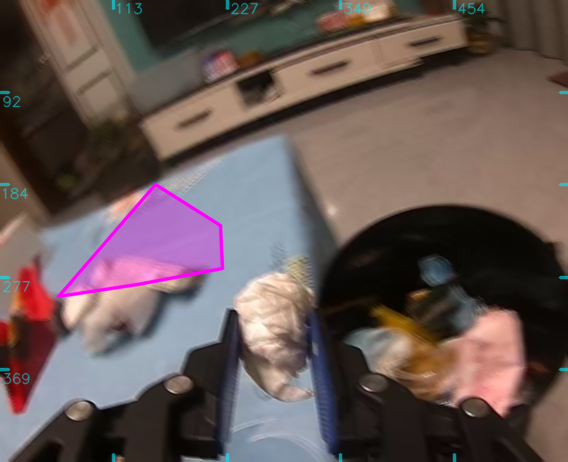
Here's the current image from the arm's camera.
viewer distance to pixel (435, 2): 5.3 ft
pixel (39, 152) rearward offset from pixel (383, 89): 2.9 ft
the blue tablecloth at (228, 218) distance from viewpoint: 1.5 ft
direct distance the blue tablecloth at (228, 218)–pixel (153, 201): 0.8 ft
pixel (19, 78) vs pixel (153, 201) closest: pixel (153, 201)
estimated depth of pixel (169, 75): 5.8 ft
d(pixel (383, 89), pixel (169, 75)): 4.1 ft
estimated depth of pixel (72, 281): 1.6 ft
